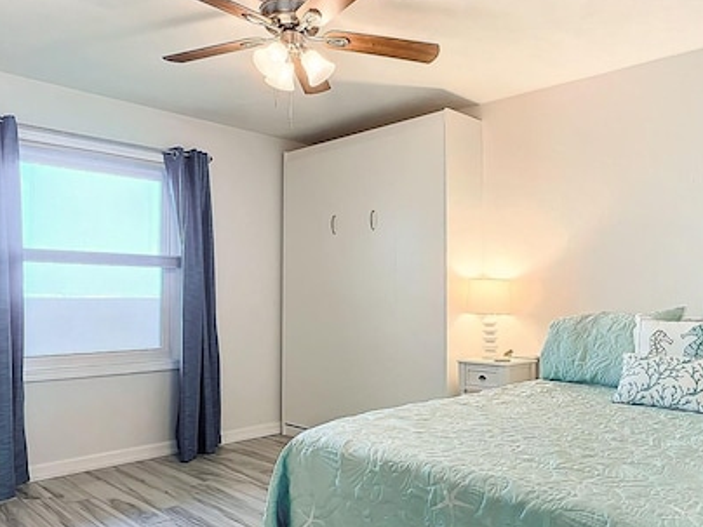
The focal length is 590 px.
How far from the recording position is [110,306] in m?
3.96

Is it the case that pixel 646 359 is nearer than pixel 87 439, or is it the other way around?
pixel 646 359

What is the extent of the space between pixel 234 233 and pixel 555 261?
7.74 ft

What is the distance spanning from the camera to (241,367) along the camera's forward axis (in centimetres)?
453

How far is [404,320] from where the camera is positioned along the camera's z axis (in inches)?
151

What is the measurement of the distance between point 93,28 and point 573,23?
88.5 inches

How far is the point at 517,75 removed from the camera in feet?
11.2

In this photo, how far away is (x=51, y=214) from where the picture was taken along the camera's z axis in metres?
3.76

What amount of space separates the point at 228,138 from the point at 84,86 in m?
1.08

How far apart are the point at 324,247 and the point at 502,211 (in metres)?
1.35

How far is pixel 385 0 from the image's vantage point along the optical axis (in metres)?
2.56

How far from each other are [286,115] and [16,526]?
2923mm

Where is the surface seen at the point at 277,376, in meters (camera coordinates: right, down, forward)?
(-0.58, 0.91, 4.75)

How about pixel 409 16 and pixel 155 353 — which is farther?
pixel 155 353

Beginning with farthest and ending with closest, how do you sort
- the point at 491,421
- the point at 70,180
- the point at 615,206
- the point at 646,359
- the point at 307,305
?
the point at 307,305
the point at 70,180
the point at 615,206
the point at 646,359
the point at 491,421

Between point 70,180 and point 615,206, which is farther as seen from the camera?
point 70,180

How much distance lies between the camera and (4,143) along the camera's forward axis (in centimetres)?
348

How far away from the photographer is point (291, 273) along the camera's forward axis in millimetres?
4716

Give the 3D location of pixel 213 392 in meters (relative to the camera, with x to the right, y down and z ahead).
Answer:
(-0.96, 0.90, 4.15)

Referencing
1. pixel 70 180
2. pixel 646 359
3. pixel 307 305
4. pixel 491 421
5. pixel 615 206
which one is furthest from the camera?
pixel 307 305

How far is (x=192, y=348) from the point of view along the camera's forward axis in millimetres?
4078

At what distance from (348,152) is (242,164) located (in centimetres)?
88

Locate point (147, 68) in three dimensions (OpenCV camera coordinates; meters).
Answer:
(-1.13, -1.08, 3.43)
